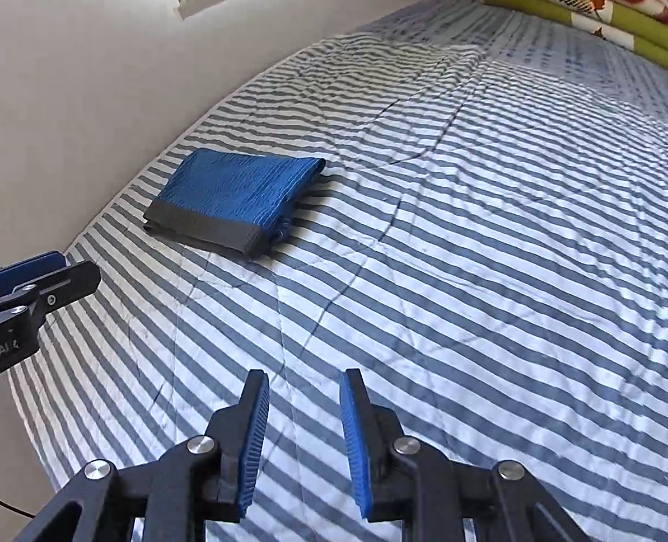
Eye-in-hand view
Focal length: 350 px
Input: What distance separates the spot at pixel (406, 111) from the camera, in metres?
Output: 0.436 metres, roughly.
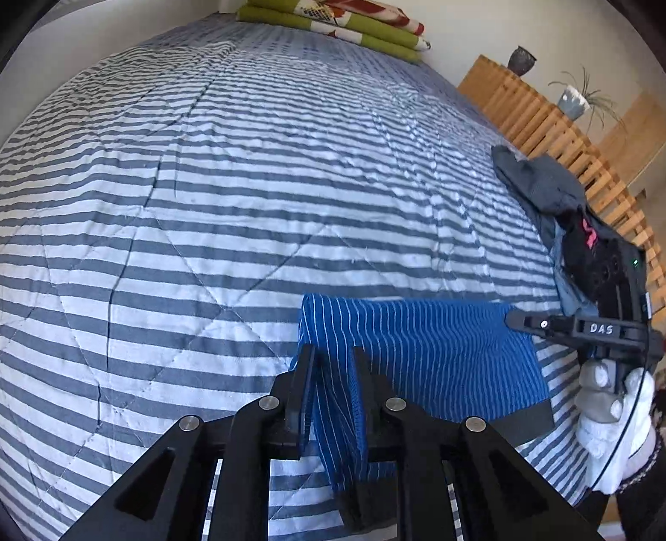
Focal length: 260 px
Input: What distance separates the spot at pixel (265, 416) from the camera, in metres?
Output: 0.066 metres, roughly.
